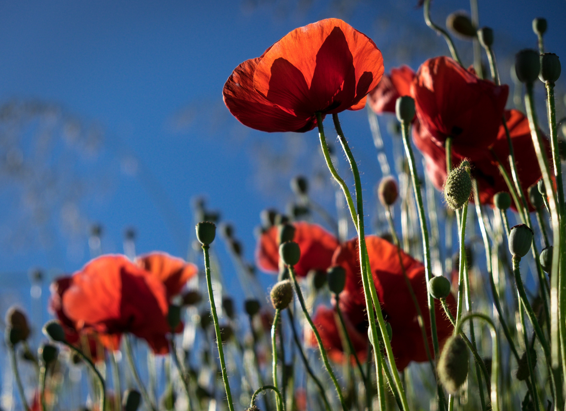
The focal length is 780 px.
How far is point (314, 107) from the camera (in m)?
0.386
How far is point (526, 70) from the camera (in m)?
0.349
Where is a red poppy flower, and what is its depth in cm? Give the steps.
Position in the image: (304, 77)
Edge pixels: (228, 108), (378, 49)
Apparent span = √((378 - 228)² + (108 - 49)²) = 161 px
Actual span ≈ 7.7 cm
Depth = focal length × actual span / apparent span = 780 × 7.7 / 161 = 37.3 cm
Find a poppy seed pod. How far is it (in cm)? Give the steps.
Position in the image: (453, 364)
Edge pixels: (450, 393), (456, 335)
Apparent span = √((456 - 450)² + (393 - 335)²) = 58 px
Actual span ≈ 2.0 cm
Depth = focal length × actual span / apparent span = 780 × 2.0 / 58 = 26.9 cm
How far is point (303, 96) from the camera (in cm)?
38.2
